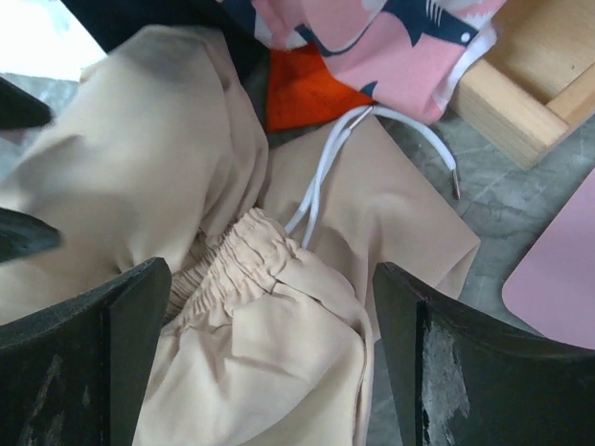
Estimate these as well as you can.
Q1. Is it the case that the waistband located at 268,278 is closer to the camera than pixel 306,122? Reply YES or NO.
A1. YES

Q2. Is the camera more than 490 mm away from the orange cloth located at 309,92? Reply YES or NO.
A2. NO

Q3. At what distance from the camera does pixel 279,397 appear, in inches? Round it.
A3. 8 in

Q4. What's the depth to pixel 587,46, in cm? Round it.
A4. 25 cm

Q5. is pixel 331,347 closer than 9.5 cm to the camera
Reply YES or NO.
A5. NO

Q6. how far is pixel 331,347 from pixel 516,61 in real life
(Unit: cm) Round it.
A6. 21 cm

